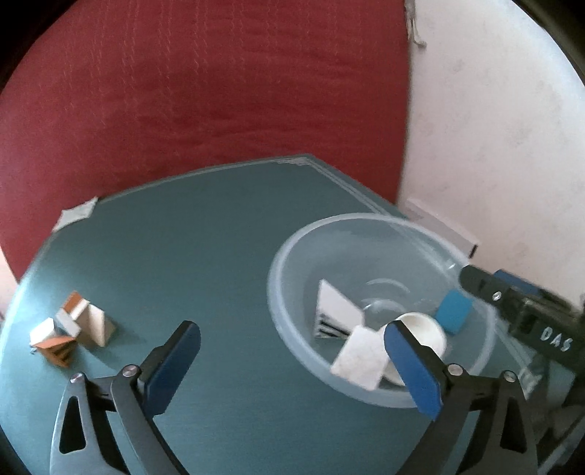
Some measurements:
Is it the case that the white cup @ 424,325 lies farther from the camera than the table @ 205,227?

no

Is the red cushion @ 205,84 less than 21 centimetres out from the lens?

no

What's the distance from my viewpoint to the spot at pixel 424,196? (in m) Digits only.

0.827

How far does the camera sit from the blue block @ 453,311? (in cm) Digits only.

18.4

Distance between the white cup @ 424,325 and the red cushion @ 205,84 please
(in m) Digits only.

0.611

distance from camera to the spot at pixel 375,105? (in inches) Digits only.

23.1

